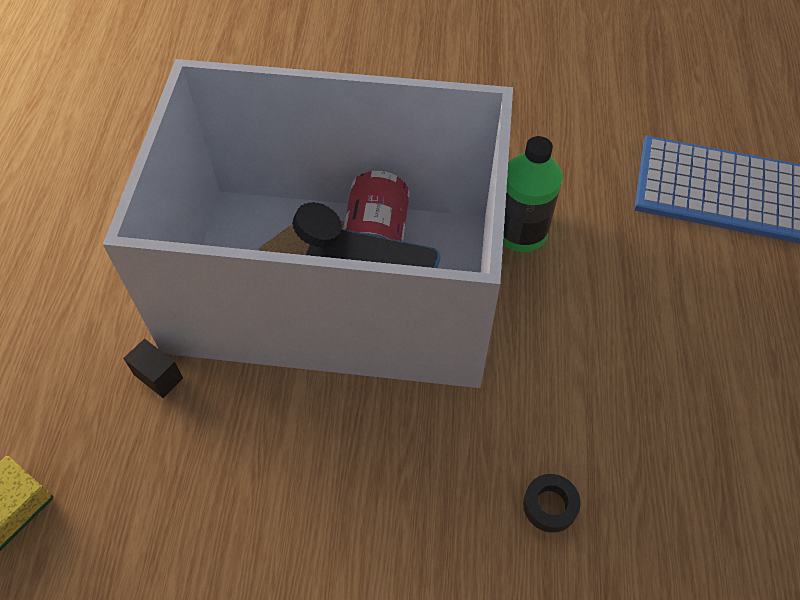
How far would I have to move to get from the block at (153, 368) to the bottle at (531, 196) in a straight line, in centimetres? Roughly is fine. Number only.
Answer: 47
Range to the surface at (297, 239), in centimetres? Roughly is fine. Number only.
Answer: 101
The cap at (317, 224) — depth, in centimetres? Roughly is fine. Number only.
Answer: 90
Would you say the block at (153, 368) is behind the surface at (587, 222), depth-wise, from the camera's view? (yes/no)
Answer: No
